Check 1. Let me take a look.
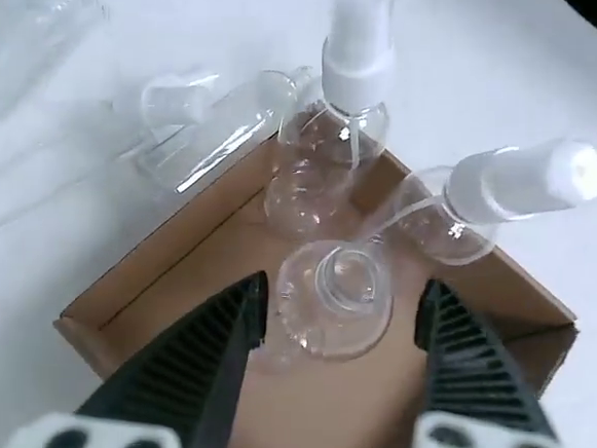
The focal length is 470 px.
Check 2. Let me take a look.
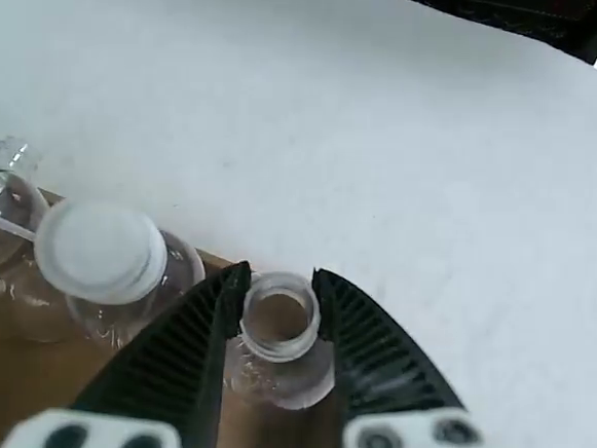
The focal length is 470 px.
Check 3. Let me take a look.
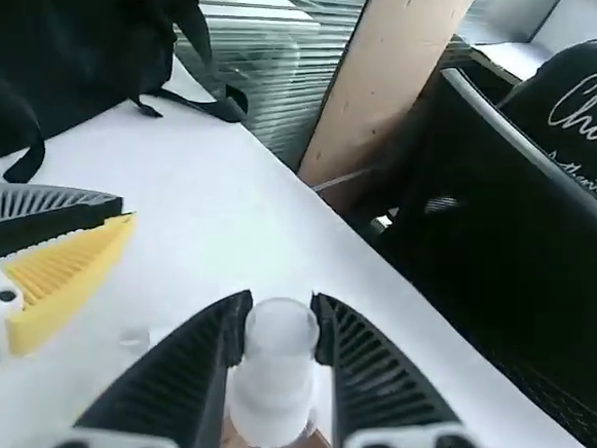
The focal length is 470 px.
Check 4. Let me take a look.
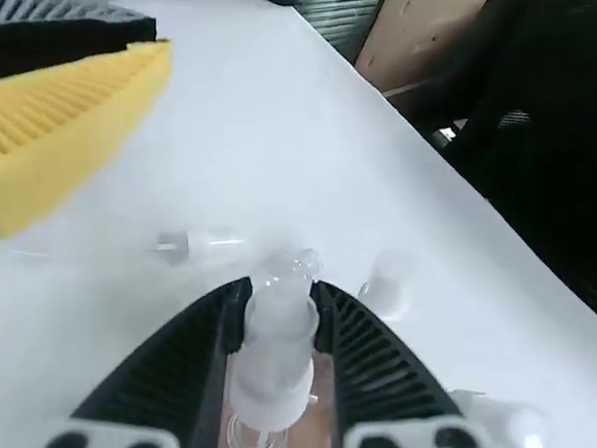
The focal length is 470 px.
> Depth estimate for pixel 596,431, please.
14.3 inches
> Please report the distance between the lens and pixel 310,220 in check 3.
22.2 inches
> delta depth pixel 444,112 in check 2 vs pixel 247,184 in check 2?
1.7 inches
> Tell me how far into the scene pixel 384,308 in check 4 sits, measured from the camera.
14.5 inches
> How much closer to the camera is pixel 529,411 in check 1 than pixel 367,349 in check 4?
0.8 inches
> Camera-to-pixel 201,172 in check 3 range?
21.9 inches
